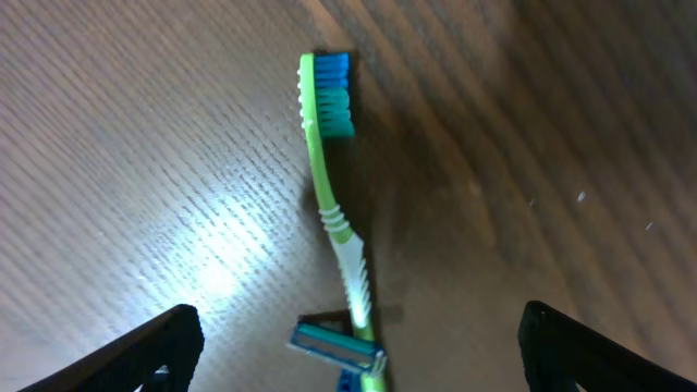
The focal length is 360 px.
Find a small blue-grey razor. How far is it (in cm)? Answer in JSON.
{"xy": [350, 352], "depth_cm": 14.0}
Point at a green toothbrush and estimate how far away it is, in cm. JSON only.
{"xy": [322, 72], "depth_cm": 12.7}
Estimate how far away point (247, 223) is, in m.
0.15
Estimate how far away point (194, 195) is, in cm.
14.5
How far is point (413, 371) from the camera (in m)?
0.16
